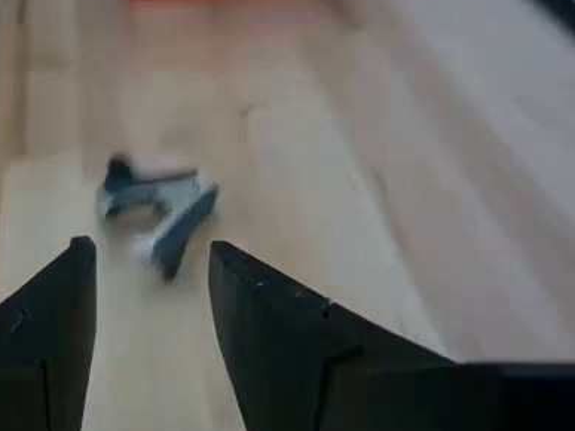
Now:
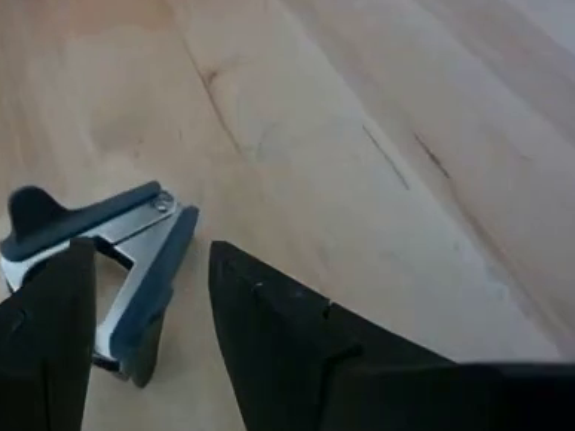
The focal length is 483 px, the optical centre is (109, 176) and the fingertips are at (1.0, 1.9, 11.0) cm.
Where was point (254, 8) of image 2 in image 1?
[285, 69]
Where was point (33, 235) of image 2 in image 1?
[113, 190]
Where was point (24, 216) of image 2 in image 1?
[112, 174]
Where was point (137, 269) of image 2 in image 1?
[175, 213]
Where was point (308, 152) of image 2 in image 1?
[299, 170]
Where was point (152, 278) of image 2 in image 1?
[183, 220]
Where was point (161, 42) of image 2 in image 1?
[215, 83]
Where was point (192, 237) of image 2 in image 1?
[212, 204]
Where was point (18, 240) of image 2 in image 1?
[106, 189]
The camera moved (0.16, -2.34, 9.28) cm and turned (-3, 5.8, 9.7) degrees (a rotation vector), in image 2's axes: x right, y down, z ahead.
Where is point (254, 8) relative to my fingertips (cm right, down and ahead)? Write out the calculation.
Match in image 1: (285, 69)
Lens distortion: small
With the camera's turn undone = (285, 69) rotated by (3, -5.8, -9.7) degrees = (212, 22)
Shift in x = 212 − 254 = -42 px
Pixels from centre = 212 − 109 = 103 px
Depth = (focal length × move right − pixels from centre × move ahead) / shift = (483 × 0.16 − 103 × 9.28) / (-42) = (77.28 − 955.84) / (-42) = -878.56 / (-42) = 20.9 cm
Right of the camera = (x − centre x) × depth / focal length = (254 − 109) × 20.9 / 483 = 6.3 cm
Down from the camera = (y − centre y) × depth / focal length = (8 − 176) × 20.9 / 483 = -7.3 cm
Offset = (right, down, depth) − fingertips = (6.3, -7.3, 20.9) − (1.0, 1.9, 11.0) = (5.3, -9.2, 9.9) cm
Is that point where the fingertips would close? no
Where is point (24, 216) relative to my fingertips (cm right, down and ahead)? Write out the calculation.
Match in image 1: (112, 174)
Lens distortion: small
With the camera's turn undone = (112, 174) rotated by (3, -5.8, -9.7) degrees = (61, 152)
Shift in y = 152 − 216 = -64 px
Pixels from centre = 152 − 176 = -24 px
Depth = (focal length × move down − pixels from centre × move ahead) / shift = (483 × (-2.34) − (-24) × 9.28) / (-64) = (-1130.22 − (-222.72)) / (-64) = -907.5 / (-64) = 14.2 cm
Right of the camera = (x − centre x) × depth / focal length = (24 − 109) × 14.2 / 483 = -2.5 cm
Down from the camera = (y − centre y) × depth / focal length = (216 − 176) × 14.2 / 483 = 1.2 cm
Offset = (right, down, depth) − fingertips = (-2.5, 1.2, 14.2) − (1.0, 1.9, 11.0) = (-3.5, -0.7, 3.2) cm
Is that point where the fingertips would close? no
